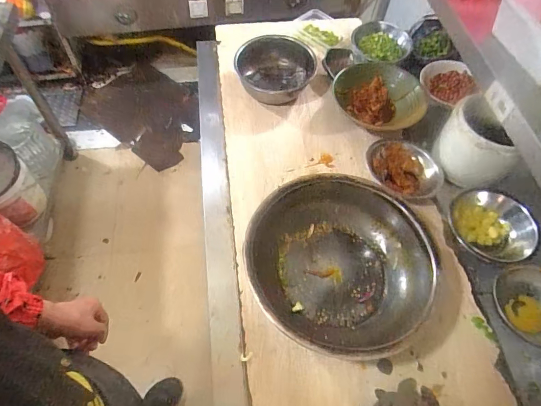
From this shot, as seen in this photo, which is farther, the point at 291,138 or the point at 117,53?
the point at 117,53

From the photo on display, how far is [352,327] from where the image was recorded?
2.283 ft

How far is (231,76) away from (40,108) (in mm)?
1078

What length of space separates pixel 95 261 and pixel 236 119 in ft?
3.367

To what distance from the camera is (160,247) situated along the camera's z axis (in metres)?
1.625

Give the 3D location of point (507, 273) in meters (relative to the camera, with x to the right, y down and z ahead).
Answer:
(0.456, 0.136, 0.764)

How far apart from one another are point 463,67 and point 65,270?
1.609 m

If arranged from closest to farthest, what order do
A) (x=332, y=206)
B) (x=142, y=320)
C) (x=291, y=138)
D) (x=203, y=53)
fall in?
(x=332, y=206) < (x=291, y=138) < (x=203, y=53) < (x=142, y=320)

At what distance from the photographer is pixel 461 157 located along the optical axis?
85.2cm

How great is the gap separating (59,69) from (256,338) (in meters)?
1.881

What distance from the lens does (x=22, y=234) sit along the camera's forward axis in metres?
1.320

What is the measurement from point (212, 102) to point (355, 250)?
1.797 feet

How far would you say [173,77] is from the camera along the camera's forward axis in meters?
2.231

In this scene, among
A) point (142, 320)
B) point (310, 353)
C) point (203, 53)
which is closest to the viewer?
point (310, 353)

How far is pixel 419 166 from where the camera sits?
88.0 centimetres

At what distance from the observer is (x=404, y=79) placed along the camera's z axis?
0.976 meters

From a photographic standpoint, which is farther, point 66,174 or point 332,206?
point 66,174

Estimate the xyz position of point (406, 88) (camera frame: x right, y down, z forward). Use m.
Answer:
(0.337, -0.288, 0.969)

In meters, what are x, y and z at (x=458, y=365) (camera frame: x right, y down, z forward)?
(0.326, 0.284, 0.683)

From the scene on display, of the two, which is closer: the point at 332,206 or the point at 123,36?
the point at 332,206

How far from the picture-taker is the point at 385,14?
1220 mm

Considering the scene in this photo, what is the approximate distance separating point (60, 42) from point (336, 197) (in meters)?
1.733

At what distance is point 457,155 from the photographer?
85.6cm
